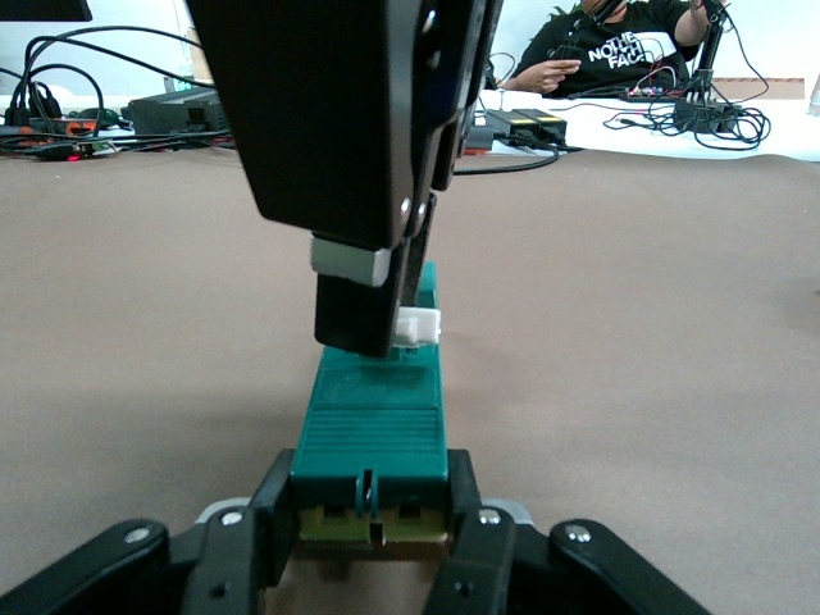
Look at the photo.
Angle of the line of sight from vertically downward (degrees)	61°
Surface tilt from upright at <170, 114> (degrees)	5°
